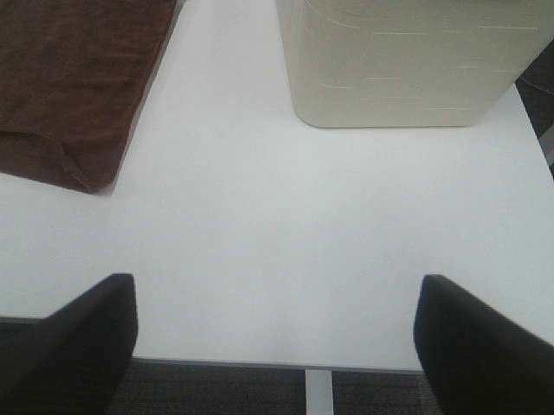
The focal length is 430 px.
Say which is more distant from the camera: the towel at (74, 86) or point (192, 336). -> the towel at (74, 86)
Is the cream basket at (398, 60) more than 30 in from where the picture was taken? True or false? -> false
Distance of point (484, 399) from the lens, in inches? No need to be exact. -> approximately 3 in
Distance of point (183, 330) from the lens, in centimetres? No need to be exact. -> approximately 33 cm
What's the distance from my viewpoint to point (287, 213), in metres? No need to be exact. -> approximately 0.40 m
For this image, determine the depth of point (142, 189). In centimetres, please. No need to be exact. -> approximately 40 cm
